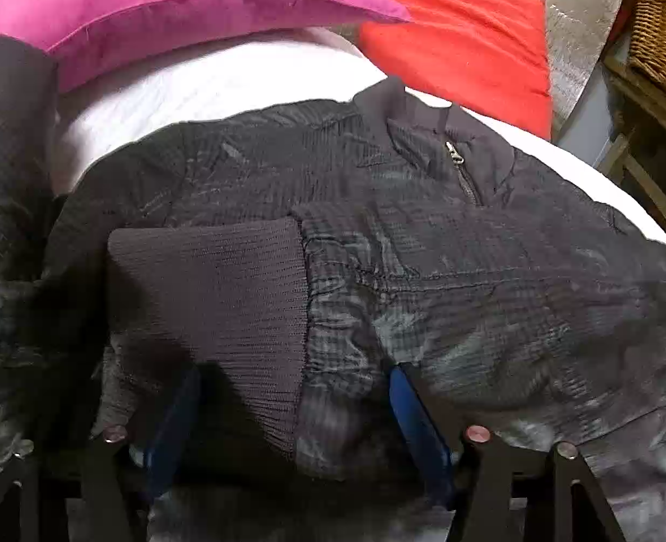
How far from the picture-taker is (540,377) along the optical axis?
13.6cm

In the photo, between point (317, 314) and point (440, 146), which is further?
point (440, 146)

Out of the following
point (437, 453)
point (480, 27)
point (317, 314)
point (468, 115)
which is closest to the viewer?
point (437, 453)

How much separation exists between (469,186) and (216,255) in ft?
0.638

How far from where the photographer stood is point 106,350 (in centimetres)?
10.6

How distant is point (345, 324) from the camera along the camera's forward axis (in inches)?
4.93

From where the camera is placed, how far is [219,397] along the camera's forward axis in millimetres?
107

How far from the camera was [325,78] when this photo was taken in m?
0.287

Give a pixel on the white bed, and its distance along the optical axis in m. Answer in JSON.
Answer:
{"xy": [213, 90], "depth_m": 0.254}

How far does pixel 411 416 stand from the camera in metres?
0.091

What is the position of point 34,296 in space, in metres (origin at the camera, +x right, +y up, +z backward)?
(-0.101, -0.008, -0.080)

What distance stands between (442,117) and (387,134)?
101mm

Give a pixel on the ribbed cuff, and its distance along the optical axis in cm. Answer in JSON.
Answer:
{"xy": [207, 301], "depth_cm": 11.8}

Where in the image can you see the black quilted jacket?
(483, 301)

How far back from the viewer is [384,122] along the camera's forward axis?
0.877 ft

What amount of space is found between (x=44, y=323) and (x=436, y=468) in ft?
0.431

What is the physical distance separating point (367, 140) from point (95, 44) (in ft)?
0.703

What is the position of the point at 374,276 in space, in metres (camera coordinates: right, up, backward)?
(0.017, -0.002, -0.138)

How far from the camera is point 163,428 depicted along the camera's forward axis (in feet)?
0.225

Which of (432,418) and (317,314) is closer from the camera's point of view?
(432,418)
